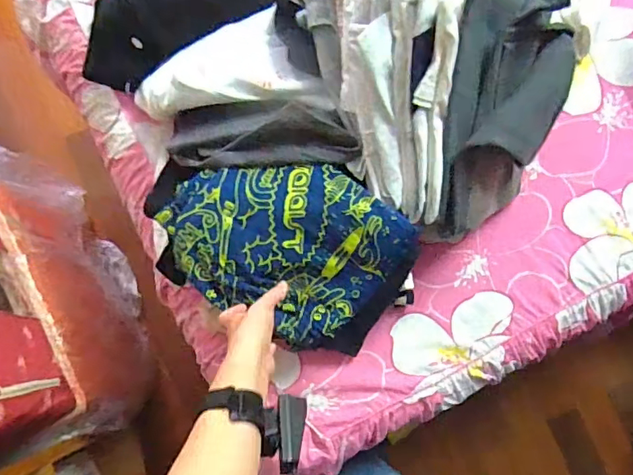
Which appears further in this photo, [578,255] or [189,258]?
[578,255]

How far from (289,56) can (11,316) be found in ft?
2.060

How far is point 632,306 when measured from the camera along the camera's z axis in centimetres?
76.0

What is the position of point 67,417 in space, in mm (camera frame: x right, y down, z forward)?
(-447, 331, 986)

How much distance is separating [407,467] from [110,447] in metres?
0.703

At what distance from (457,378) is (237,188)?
1.392 ft

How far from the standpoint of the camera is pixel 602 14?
31.07 inches

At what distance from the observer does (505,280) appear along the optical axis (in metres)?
0.746

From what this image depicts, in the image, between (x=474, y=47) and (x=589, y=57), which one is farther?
(x=589, y=57)

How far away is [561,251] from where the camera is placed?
742mm

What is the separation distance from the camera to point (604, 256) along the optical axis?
0.734 metres

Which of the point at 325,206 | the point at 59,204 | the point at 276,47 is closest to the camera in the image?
the point at 325,206

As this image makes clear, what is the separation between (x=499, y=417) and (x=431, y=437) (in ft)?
0.625

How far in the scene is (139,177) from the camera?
0.831 metres

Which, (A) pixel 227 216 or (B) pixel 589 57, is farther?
(B) pixel 589 57

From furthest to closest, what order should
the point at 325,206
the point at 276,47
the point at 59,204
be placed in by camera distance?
the point at 59,204, the point at 276,47, the point at 325,206

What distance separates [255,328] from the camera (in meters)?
0.556

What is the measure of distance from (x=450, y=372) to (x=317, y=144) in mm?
389

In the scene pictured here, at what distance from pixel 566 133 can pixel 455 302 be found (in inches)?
12.84

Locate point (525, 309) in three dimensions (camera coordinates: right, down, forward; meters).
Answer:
(0.319, 0.109, 0.737)

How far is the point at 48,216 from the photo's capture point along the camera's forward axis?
1194mm

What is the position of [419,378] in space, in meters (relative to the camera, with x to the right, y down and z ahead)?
(0.155, 0.212, 0.739)

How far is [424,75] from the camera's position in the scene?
56.8cm
